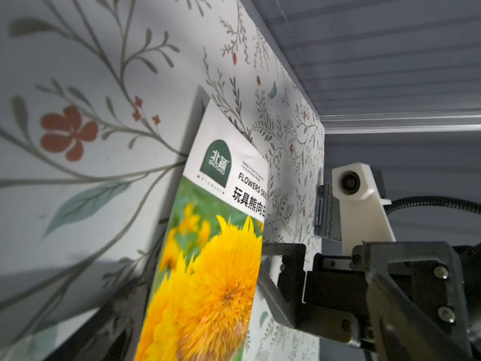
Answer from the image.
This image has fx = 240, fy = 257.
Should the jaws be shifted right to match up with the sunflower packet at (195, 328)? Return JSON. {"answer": false}
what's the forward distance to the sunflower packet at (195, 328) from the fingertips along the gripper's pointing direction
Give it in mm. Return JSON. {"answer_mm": 7}
